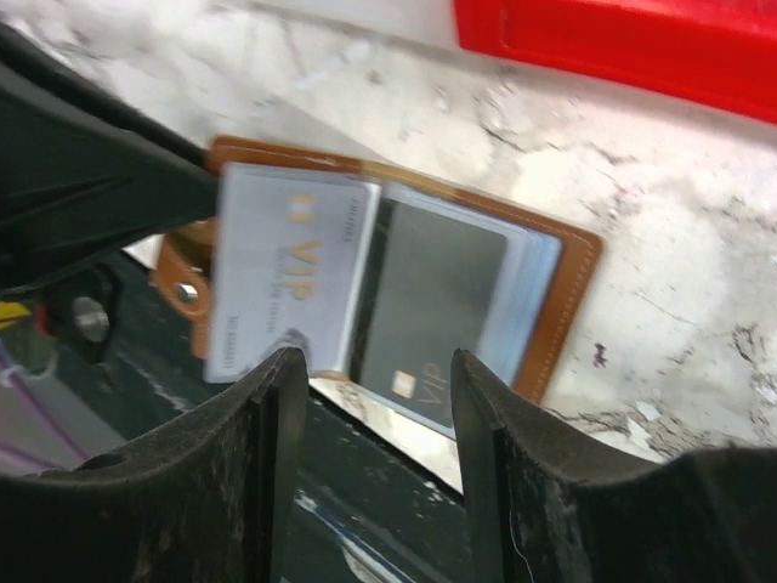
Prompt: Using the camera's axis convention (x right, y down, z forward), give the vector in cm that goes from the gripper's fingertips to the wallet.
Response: -7.8, -3.2, 5.6

